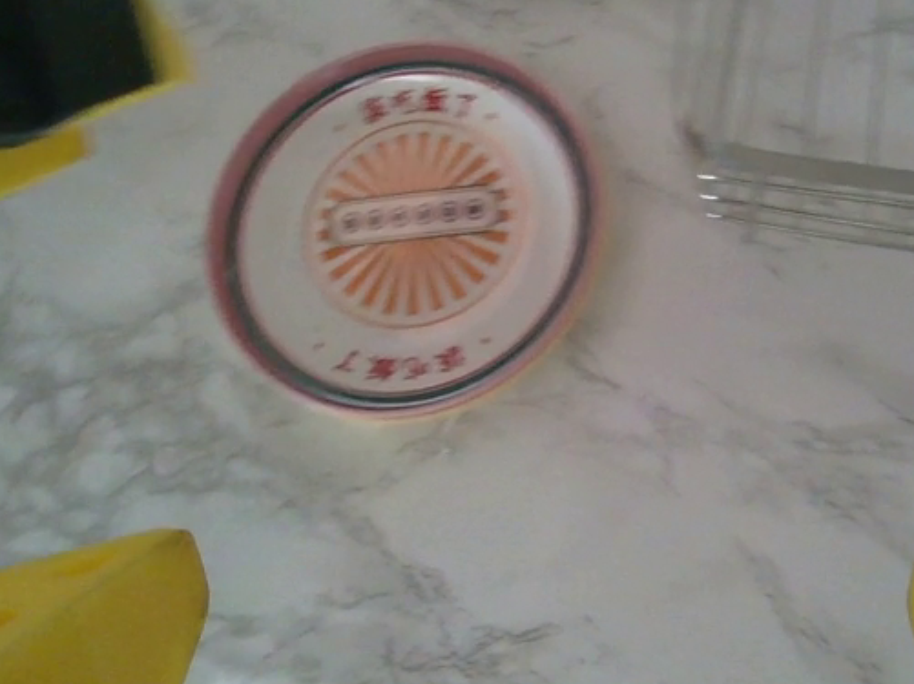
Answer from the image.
**Would the plate seen at column 405, row 210 make it through a 50 centimetres-wide passage? Format: JSON**
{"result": true}

**Estimate how far from the lens the dish rack seen at column 905, row 68 is. (in cm) Format: JSON**
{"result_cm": 37.4}

**Determine the distance from the plate seen at column 405, row 210 to the dish rack seen at column 905, row 68. (in cm) Format: JSON**
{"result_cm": 27.2}

